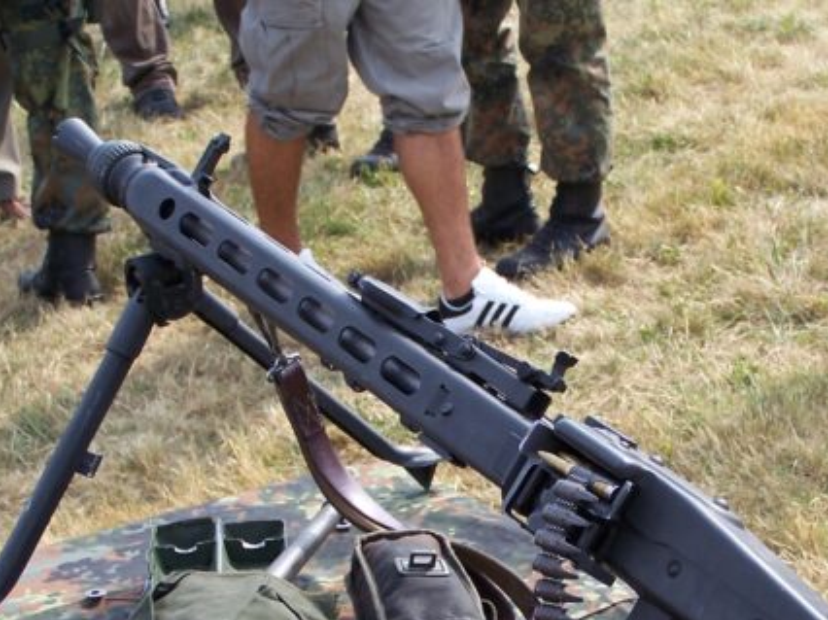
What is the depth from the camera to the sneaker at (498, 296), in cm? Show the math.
Edge pixels: (436, 307), (577, 312)
True size parallel to the image plane ≈ 27.4 cm
Apparent size = sqrt((577 - 436)^2 + (312 - 307)^2) = 141 px
Focal length ≈ 2890 px
Distance = focal length * true size / apparent size = 2890 * 27.4 / 141 = 561.6 cm
